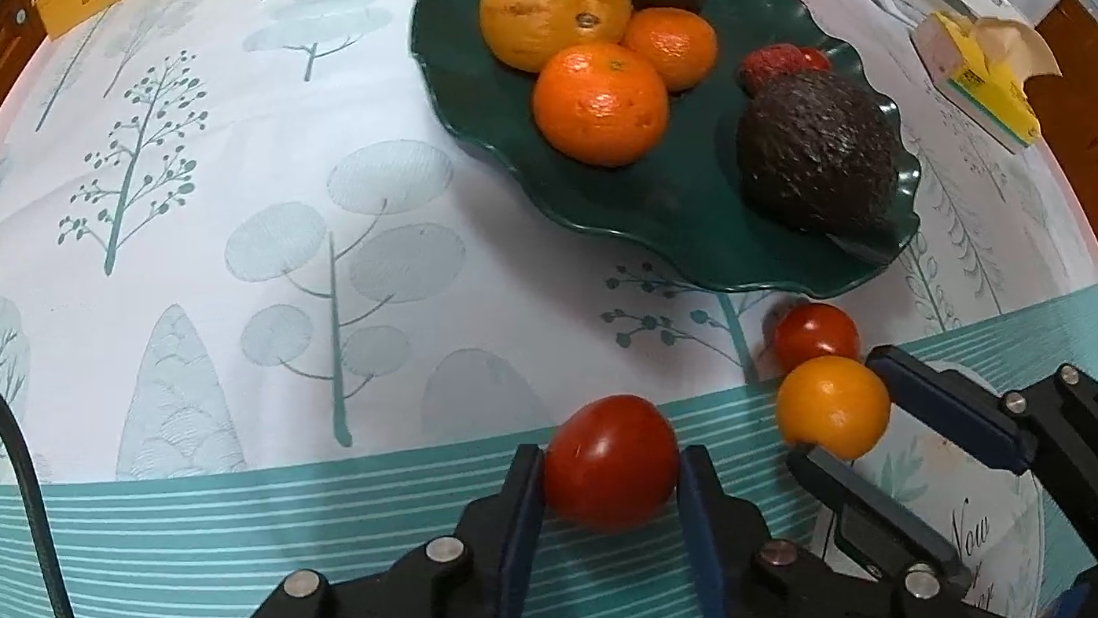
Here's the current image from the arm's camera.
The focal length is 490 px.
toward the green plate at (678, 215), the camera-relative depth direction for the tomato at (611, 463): farther
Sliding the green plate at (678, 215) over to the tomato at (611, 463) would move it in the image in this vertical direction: down.
